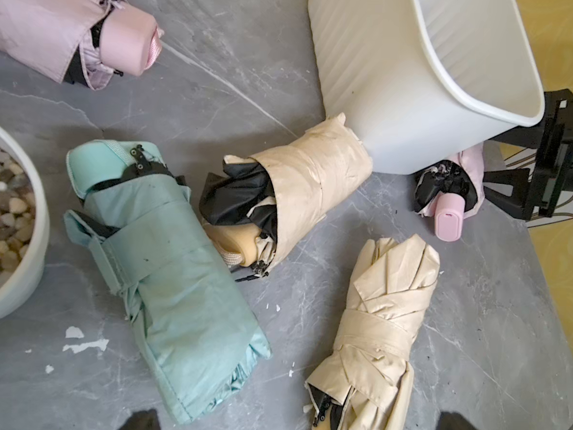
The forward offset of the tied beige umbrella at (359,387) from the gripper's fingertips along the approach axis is 0.104 meters.
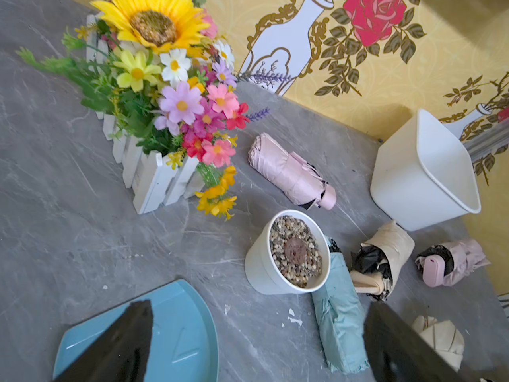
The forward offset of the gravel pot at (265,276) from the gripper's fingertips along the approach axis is 0.162 meters.
